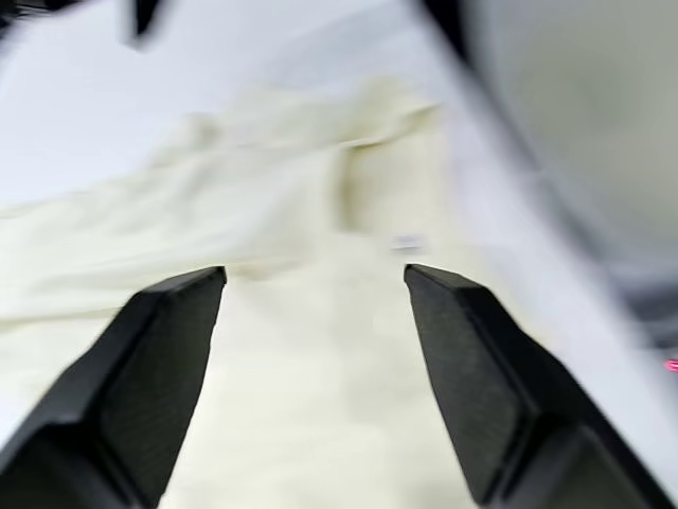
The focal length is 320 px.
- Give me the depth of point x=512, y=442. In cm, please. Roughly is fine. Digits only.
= 6
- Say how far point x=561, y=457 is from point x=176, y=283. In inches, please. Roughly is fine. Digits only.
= 4
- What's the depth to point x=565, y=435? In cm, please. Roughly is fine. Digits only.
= 6
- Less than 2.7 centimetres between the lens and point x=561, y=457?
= no
